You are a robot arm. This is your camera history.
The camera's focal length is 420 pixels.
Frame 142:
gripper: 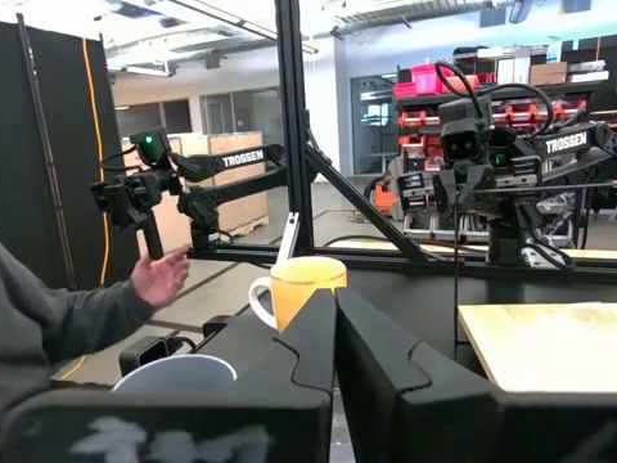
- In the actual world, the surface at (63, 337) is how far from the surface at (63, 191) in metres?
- Somewhere around 1.978 metres.
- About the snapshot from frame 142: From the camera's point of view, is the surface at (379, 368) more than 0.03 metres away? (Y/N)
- Y
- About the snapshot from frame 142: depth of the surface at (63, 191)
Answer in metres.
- Somewhere near 2.301 metres.
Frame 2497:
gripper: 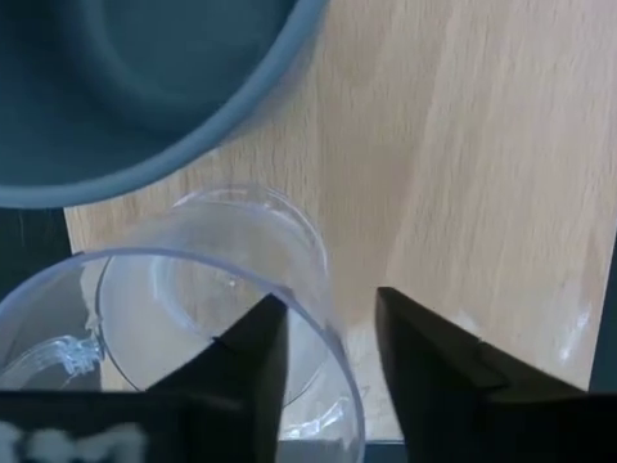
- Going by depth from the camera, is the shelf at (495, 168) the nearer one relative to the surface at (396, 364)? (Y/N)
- N
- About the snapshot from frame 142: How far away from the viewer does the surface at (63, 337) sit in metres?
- About 0.642 metres.
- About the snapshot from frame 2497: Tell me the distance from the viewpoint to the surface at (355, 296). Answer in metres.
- That's 0.158 metres.
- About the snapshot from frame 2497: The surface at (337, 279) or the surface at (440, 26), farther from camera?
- My answer is the surface at (337, 279).
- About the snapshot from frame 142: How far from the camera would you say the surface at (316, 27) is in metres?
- 4.931 metres from the camera.
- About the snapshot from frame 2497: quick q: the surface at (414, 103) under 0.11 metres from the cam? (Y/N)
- N
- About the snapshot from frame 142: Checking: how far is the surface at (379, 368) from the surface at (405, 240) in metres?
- Estimated: 0.701 metres.
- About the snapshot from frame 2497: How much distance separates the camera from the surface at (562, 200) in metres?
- It's roughly 0.147 metres from the lens.
